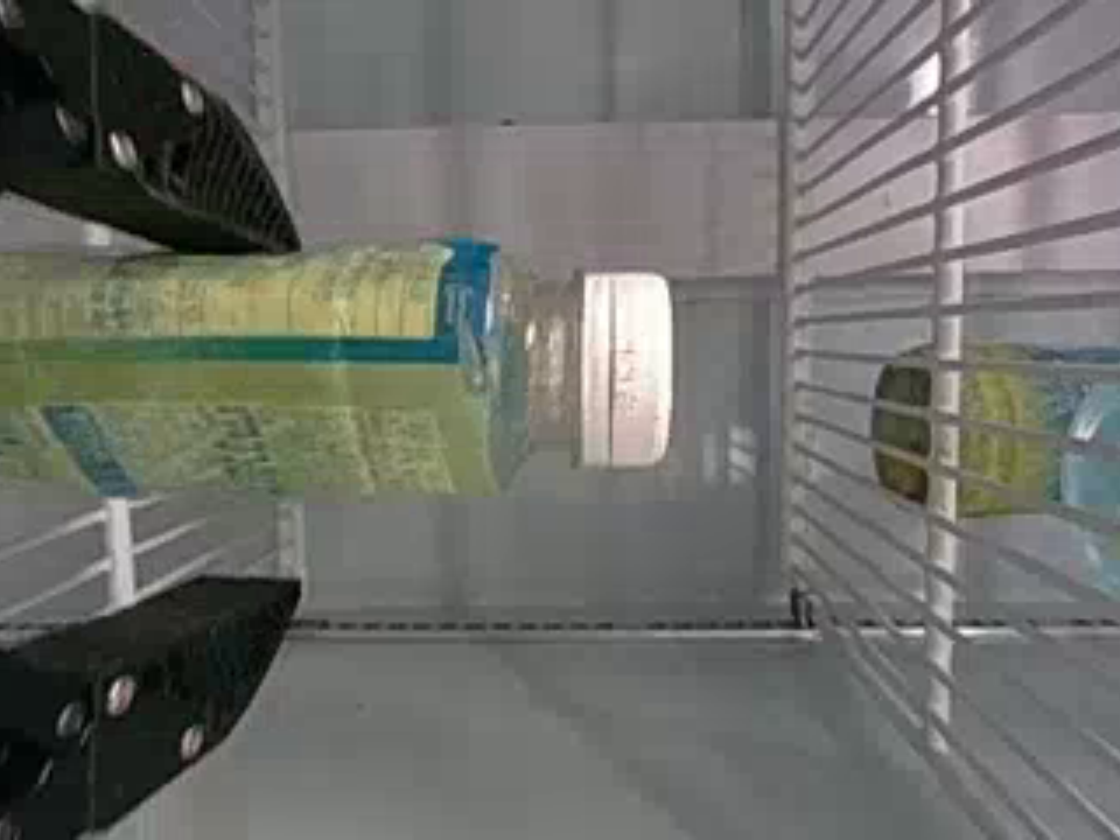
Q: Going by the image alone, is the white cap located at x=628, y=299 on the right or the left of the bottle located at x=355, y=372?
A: right
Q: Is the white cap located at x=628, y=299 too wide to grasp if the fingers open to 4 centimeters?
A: no
